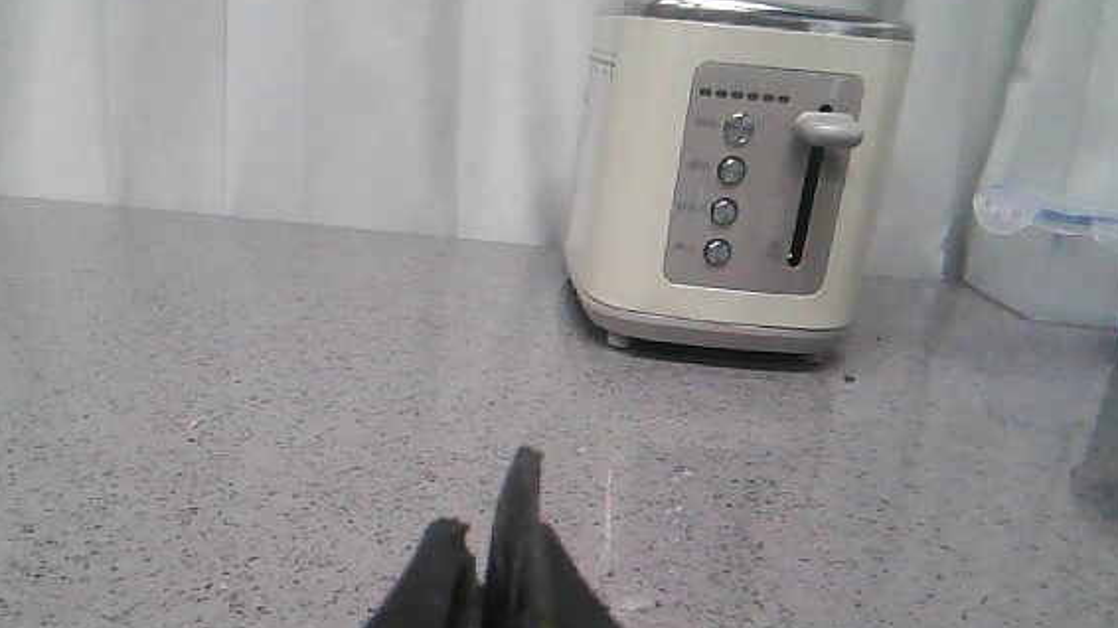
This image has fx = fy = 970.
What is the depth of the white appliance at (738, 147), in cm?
47.0
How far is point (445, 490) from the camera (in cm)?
35.8
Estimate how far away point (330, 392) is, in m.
0.44
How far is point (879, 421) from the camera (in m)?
0.46
